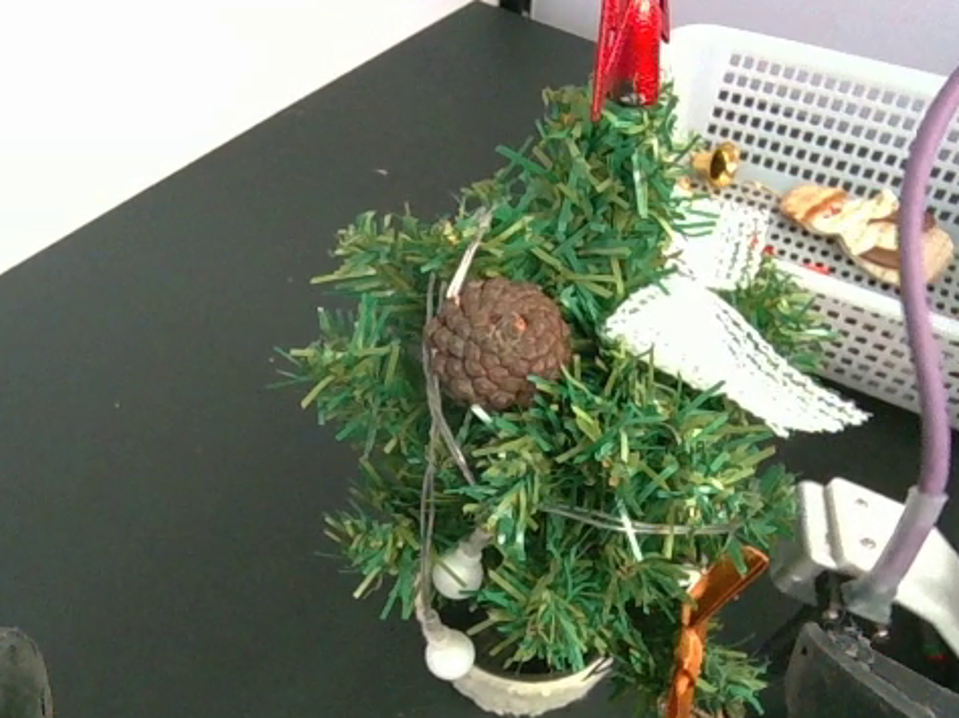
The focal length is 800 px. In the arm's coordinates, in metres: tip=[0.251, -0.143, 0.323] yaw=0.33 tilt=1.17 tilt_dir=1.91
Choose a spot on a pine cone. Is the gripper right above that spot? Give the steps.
Pine cone: pixel (502, 334)
Where the gripper would land: below the picture
Offset right in the picture ≈ 0.018 m
Offset up in the picture ≈ 0.112 m
Picture right, in the arm's axes = (cos(yaw), sin(yaw)) = (cos(0.33), sin(0.33)) = (0.946, 0.324)
Picture up, in the arm's axes = (-sin(yaw), cos(yaw)) = (-0.324, 0.946)
Move = offset right × picture right + offset up × picture up = 0.018 × (0.946, 0.324) + 0.112 × (-0.324, 0.946) = (-0.019, 0.112) m
New position = tip + move = (0.251, -0.143) + (-0.019, 0.112) = (0.232, -0.031) m
Distance to move = √((-0.019)² + 0.112²) = 0.114 m
Lined up (within 0.02 m)? 0.114 ≥ 0.02, so no
